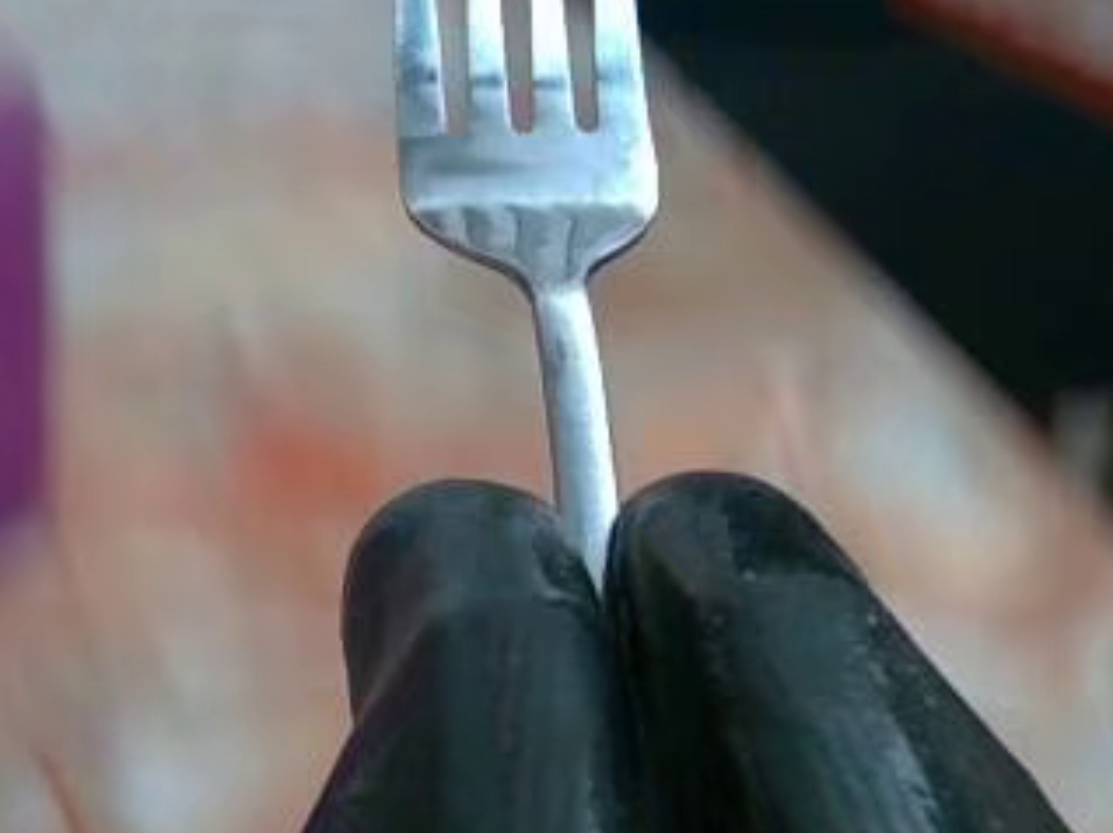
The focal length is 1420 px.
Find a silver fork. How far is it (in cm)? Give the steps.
Location: (540, 201)
Opposite edges: (400, 179), (655, 167)
Span in the image = √((655 - 400)² + (179 - 167)²) = 255 px
Physical span ≈ 2.3 cm
Distance from the camera = focal length × physical span / span in the image = 1420 × 2.3 / 255 = 12.8 cm
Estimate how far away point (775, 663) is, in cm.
7.0
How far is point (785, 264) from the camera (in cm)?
40.1
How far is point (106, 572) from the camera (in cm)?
26.4
